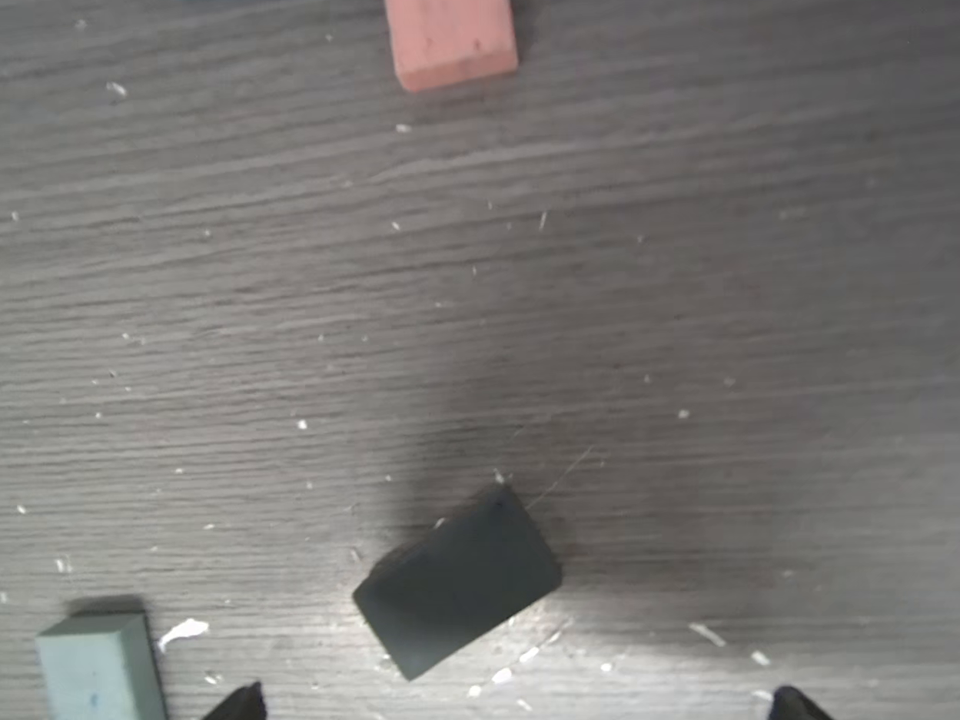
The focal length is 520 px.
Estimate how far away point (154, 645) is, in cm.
13.8
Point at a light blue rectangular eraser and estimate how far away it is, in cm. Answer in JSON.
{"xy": [107, 711], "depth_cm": 13.2}
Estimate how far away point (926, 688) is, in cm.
11.9
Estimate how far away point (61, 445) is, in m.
0.132
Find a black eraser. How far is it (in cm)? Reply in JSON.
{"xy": [451, 583], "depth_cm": 11.7}
